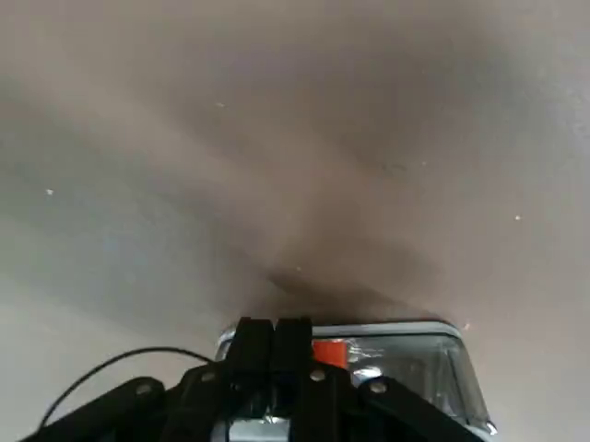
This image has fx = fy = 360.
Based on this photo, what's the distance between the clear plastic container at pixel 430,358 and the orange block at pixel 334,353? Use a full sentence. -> The actual distance between the clear plastic container at pixel 430,358 and the orange block at pixel 334,353 is close to 0.05 m.
